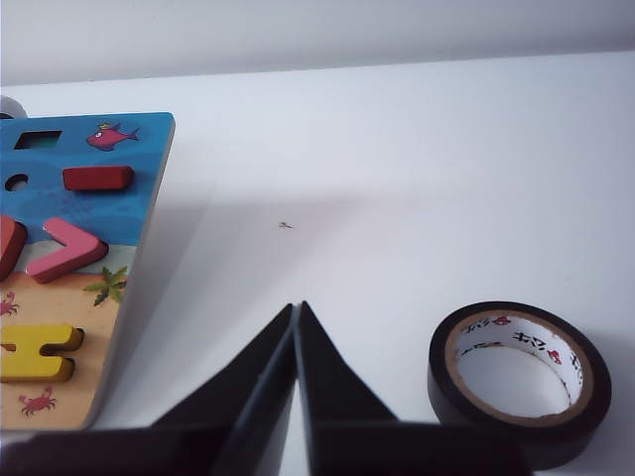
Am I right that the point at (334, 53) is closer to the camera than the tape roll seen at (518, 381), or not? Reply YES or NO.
NO
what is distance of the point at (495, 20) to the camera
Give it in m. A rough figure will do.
Approximately 0.50 meters.
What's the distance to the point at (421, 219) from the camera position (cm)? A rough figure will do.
The camera is 28 centimeters from the point at (421, 219).
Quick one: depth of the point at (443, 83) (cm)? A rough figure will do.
It's 46 centimeters away.
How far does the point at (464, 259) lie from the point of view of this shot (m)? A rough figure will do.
About 0.25 meters from the camera.
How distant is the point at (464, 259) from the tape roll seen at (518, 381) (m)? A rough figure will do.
They're about 0.08 meters apart.
